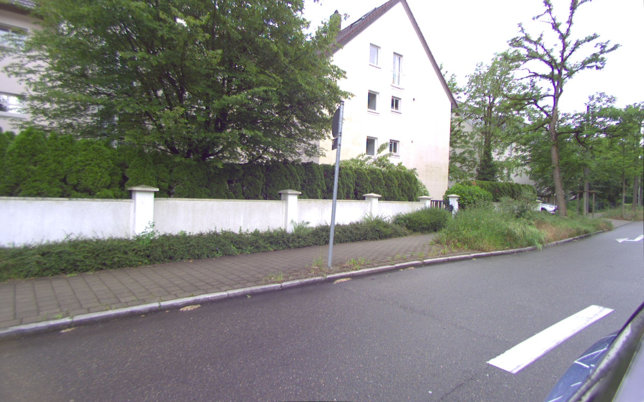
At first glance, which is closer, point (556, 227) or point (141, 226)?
point (141, 226)

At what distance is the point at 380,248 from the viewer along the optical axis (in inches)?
342

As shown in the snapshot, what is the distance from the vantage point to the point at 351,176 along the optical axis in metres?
12.2

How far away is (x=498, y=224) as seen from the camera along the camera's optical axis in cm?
1021

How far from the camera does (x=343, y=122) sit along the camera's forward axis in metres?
6.72

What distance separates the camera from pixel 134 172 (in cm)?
733

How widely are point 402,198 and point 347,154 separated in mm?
5691

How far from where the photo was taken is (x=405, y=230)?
478 inches

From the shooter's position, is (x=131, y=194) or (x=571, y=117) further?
(x=571, y=117)

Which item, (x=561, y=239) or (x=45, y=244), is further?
(x=561, y=239)

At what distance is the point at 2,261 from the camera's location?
5.14 metres

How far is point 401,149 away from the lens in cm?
2136

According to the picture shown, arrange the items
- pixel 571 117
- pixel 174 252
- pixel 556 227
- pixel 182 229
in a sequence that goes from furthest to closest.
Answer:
pixel 571 117, pixel 556 227, pixel 182 229, pixel 174 252

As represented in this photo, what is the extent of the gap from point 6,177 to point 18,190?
0.30m

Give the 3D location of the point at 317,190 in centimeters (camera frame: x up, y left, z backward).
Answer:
(21, 0, -1089)

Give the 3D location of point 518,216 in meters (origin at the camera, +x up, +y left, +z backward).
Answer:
(-0.62, -6.55, -10.86)

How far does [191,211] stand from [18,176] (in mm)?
3111

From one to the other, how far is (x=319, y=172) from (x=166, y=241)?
558 centimetres

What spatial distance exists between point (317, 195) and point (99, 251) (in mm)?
6405

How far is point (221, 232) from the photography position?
832 centimetres

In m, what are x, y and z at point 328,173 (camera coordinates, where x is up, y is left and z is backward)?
(0.78, -0.38, -11.59)

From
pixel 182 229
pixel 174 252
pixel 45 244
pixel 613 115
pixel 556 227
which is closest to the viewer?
pixel 45 244

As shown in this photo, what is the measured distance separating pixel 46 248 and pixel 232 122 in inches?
225
